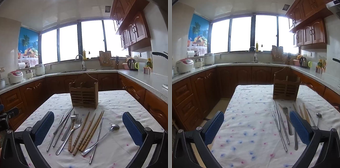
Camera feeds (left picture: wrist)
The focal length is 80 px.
Q1. depth check: the long spoon seen at (103, 136) beyond the wooden slatted utensil holder seen at (84, 94)?
A1. No.

Q2. Which is farther away in this picture, the kettle seen at (132, 64) or the grey counter seen at (152, 82)?
A2. The kettle.

Q3. From the camera, how far is the table seen at (119, 100)?
A3. 18.3 inches.

Q4. How far off is the spot at (64, 41) from whoever took this picture?
A4. 81.0 inches.

Q5. Tell me how far into the scene the spot at (32, 47) sits, measured from the camera.
A5. 73.8 inches.

Q6. What is the distance between the camera and the spot at (99, 31)?
A6. 72.0 inches.

Q7. Relative to the camera, is the spot at (128, 98) nearer than the spot at (115, 33)?
A7. Yes.

